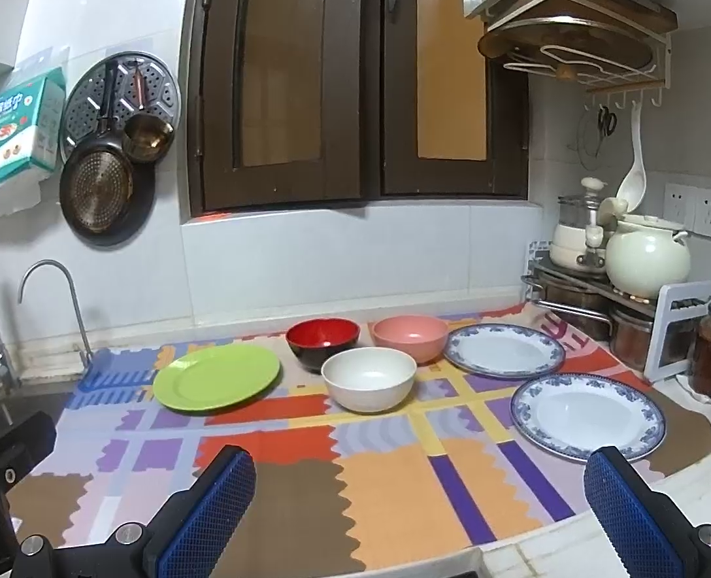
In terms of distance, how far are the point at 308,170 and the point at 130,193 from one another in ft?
1.13

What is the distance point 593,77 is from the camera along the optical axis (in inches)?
23.32

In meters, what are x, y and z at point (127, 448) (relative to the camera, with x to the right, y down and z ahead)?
(-0.321, 0.203, 0.459)

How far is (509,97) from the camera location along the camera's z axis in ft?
2.72

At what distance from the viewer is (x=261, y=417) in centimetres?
53.0

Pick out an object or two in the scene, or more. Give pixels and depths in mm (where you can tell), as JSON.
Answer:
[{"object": "green plate", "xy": [216, 376], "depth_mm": 642}, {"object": "red-and-black bowl", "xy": [323, 340]}, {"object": "pink bowl", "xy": [410, 337]}, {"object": "white bowl", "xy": [368, 378], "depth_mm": 585}]

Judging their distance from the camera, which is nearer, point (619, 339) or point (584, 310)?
point (619, 339)

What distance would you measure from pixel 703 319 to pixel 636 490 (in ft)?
2.03

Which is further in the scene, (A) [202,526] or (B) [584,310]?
(B) [584,310]

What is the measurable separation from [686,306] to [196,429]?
2.501 feet

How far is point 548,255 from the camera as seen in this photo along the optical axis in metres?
0.82

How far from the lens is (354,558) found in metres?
0.30

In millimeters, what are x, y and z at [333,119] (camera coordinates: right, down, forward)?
(-49, -312, 704)

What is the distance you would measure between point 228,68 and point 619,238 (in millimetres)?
802

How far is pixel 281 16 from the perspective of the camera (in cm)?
69.1

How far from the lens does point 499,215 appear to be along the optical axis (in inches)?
32.72

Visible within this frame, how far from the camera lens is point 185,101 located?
70.9 cm

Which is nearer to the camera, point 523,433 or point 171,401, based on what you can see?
point 523,433
